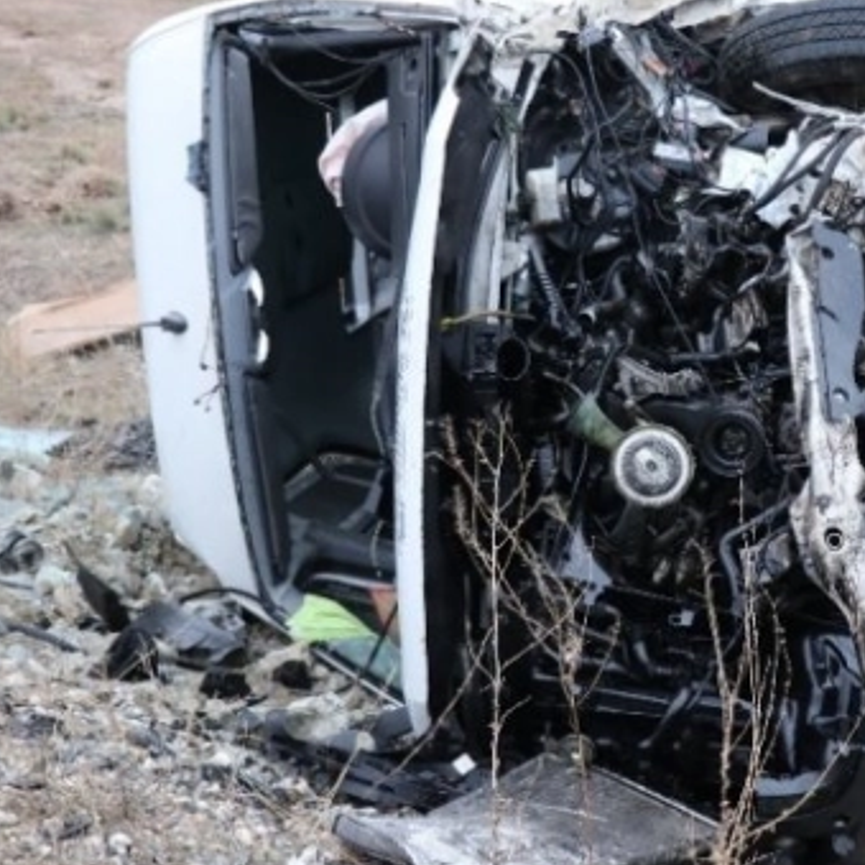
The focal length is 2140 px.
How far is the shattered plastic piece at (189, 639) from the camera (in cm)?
571.5
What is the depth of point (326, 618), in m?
5.727
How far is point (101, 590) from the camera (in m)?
5.848
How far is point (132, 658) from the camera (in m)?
5.514
